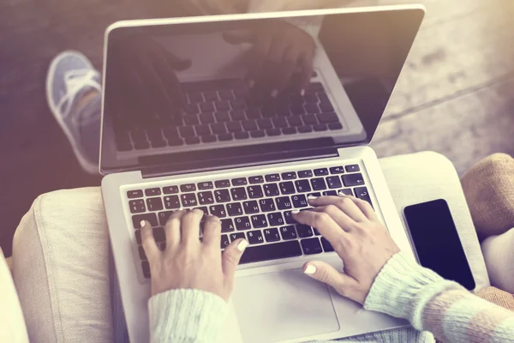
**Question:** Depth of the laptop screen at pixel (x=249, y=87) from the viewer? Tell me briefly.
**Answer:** Estimated at 79.2 centimeters.

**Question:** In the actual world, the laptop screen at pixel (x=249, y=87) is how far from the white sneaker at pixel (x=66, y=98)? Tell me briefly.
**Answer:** Approximately 44.0 centimeters.

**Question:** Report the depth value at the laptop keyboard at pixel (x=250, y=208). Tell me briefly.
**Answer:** Roughly 85.2 centimeters.

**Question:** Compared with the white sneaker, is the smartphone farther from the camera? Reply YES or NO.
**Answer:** NO

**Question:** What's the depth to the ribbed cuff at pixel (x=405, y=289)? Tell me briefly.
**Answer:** Roughly 82.1 centimeters.

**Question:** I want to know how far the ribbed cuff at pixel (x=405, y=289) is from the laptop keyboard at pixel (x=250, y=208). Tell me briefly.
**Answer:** Approximately 19.2 centimeters.

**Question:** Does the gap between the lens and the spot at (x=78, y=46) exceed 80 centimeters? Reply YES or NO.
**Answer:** YES

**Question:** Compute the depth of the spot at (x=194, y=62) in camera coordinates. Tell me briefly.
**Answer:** 75.3 centimeters.

